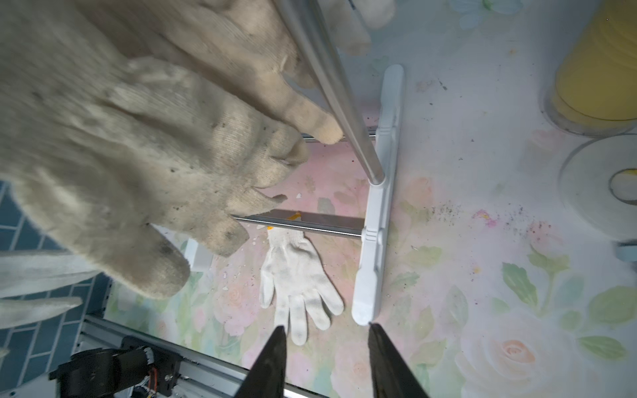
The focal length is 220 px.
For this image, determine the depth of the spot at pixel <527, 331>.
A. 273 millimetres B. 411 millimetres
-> A.
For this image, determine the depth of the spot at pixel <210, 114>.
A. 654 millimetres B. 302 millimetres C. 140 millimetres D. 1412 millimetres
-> C.
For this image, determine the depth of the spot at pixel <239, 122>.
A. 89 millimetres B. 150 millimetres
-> B.
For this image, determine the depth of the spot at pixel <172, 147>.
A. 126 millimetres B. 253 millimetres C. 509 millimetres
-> A.
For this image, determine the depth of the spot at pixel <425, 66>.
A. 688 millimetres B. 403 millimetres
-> B.
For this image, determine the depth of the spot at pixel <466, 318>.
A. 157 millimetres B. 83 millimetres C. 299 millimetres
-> C.
